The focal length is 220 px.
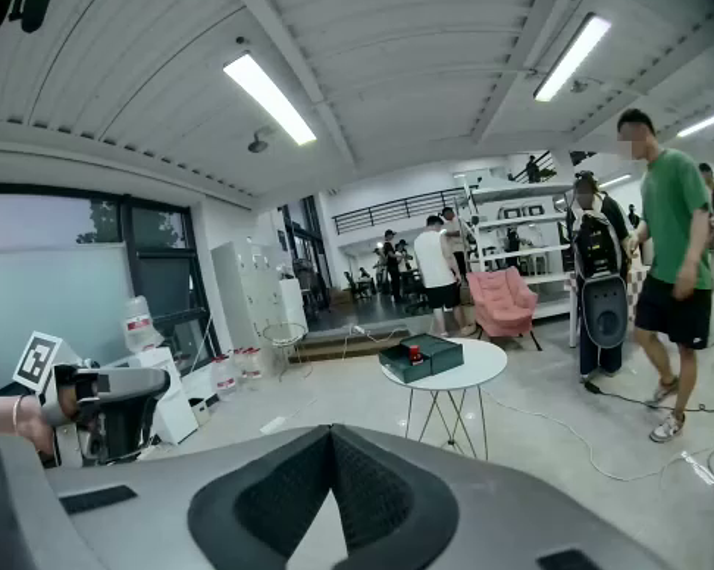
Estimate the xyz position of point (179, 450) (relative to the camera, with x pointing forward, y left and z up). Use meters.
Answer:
(1.225, 1.512, -1.385)

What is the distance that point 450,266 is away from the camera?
2.803 meters

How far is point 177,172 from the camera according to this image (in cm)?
221.9

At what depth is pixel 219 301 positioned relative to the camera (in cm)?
271.1

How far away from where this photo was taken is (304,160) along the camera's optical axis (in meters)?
3.173

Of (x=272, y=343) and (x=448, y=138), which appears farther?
(x=448, y=138)

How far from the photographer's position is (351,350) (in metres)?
3.099

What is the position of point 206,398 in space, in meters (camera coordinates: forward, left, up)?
(2.024, 1.754, -1.296)

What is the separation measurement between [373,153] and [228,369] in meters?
3.775

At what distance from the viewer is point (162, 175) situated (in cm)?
201.1

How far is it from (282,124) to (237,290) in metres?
1.977

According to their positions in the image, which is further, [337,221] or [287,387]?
[337,221]

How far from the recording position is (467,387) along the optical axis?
2.052 feet

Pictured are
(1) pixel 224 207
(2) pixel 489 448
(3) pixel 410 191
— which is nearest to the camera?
(2) pixel 489 448

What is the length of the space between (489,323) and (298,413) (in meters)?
2.128

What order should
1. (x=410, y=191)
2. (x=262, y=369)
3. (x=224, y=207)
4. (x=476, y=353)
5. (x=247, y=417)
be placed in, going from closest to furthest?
(x=476, y=353) < (x=247, y=417) < (x=262, y=369) < (x=224, y=207) < (x=410, y=191)

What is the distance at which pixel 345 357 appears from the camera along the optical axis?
3.083 m

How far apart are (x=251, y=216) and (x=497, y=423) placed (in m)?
4.516

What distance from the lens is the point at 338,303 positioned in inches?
246.14

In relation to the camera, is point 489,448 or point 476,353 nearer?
point 476,353

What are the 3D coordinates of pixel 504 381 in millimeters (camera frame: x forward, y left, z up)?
(1691, -1331, -798)

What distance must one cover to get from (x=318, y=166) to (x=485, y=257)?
9.231 ft

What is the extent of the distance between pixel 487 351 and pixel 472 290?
1.863 meters
